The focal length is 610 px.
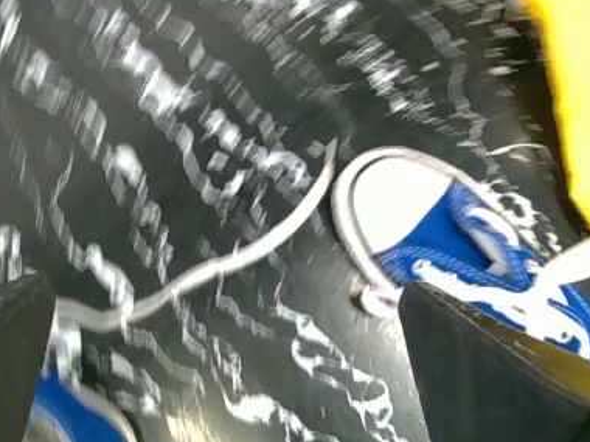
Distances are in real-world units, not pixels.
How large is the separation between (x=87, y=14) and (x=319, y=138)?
0.197m

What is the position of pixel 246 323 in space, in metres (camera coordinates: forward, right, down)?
(0.408, -0.034, 0.069)

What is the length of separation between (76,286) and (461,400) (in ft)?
1.130

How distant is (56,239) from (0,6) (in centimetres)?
18.7

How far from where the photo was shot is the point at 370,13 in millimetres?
448

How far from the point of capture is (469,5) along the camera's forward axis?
0.452 m

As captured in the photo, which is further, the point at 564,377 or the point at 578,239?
the point at 578,239

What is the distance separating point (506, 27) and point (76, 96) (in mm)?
316

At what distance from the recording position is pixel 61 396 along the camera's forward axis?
0.351m

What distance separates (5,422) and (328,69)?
1.202 feet

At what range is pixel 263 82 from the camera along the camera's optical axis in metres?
0.435

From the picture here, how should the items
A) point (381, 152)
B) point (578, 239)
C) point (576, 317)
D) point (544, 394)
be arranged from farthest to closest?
point (578, 239), point (381, 152), point (576, 317), point (544, 394)

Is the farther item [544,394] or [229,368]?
[229,368]

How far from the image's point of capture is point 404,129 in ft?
1.424

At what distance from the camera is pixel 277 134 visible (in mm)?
429

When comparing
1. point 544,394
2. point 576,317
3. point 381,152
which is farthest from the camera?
point 381,152

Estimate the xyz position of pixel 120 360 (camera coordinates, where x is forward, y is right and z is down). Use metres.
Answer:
(0.400, -0.118, 0.094)

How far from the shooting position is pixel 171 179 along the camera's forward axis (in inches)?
16.58

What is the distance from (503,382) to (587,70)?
0.370 m

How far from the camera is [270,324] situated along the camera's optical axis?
0.408 meters

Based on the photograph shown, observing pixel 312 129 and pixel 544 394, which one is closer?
pixel 544 394

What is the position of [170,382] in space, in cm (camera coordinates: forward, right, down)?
(39.9, -8.4, 10.8)

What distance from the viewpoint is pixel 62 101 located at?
427 millimetres
